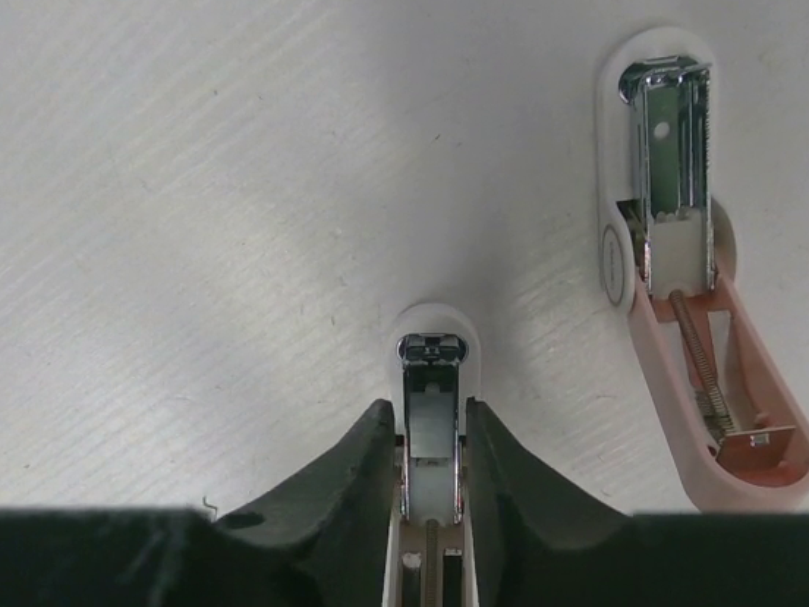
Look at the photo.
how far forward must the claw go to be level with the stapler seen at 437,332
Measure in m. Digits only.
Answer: 0.022
